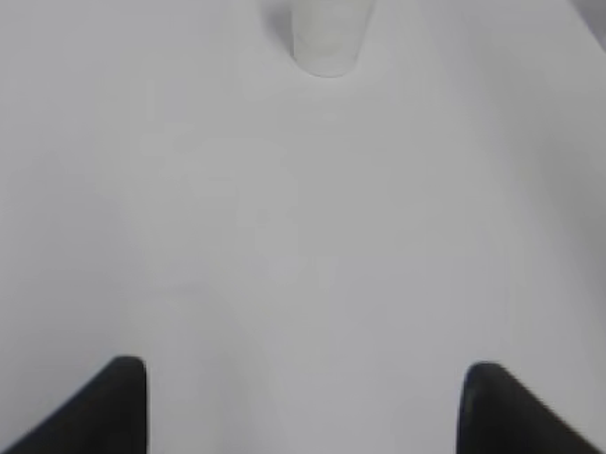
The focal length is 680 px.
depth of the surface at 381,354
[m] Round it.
The camera is 0.38 meters from the surface at 381,354.
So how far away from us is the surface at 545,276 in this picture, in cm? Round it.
About 43 centimeters.
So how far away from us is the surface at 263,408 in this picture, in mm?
Estimated at 361 millimeters.
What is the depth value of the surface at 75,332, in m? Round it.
It's 0.38 meters away.
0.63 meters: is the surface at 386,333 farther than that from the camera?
no
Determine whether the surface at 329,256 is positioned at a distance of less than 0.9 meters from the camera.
yes
